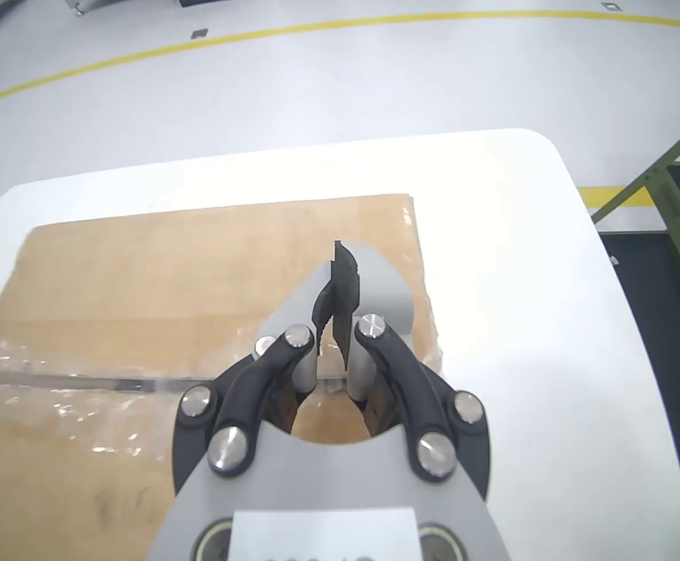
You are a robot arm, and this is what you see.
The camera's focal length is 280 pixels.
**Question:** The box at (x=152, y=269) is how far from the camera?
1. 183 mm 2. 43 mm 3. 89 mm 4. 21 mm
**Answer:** 1.

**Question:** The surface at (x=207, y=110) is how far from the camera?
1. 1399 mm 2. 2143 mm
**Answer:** 1.

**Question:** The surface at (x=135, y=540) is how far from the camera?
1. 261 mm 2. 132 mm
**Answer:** 2.

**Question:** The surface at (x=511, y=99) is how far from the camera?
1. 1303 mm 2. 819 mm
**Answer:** 1.

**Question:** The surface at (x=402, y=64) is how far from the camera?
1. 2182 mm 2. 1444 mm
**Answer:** 2.

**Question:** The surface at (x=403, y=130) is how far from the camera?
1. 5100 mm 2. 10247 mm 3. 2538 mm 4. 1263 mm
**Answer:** 4.

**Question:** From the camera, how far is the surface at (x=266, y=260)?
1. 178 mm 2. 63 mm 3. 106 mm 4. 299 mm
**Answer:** 1.

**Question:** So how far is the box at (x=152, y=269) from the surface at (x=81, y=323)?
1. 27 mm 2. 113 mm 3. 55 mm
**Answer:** 3.

